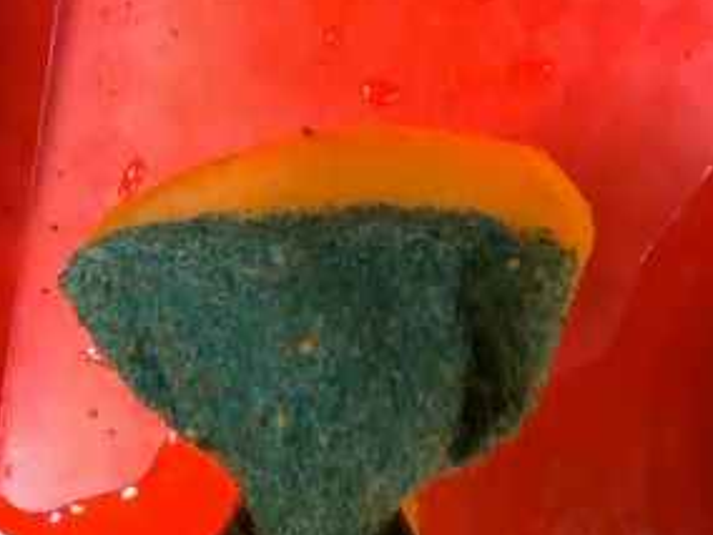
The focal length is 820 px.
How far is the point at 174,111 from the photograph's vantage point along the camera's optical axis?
174 mm

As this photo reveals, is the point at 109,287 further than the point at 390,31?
No

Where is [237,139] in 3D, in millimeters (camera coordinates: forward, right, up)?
(177, -26, 28)

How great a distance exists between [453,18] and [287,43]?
37mm

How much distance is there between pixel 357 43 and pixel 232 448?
0.396 feet

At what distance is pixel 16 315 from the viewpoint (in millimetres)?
178

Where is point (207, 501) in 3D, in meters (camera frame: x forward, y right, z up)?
(0.195, -0.036, -0.056)

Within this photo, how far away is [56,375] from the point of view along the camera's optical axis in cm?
18.3

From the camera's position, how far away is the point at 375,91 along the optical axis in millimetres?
180

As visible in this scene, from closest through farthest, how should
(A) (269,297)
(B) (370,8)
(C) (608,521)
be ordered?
(A) (269,297) → (B) (370,8) → (C) (608,521)

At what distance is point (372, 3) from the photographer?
175 millimetres

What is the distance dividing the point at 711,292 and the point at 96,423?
152 millimetres

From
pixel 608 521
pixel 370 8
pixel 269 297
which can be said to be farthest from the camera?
pixel 608 521

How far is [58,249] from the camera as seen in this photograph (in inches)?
6.94

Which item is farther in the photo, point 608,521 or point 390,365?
point 608,521

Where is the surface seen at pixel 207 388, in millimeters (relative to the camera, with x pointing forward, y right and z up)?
(76, -14, -11)

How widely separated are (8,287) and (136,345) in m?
0.11

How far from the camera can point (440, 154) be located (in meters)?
0.09

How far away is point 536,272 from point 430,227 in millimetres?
11

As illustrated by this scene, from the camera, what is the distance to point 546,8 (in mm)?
182

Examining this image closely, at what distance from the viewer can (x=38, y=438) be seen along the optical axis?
0.606ft

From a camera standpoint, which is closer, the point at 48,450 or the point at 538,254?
the point at 538,254

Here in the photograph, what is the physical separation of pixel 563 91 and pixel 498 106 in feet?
0.05
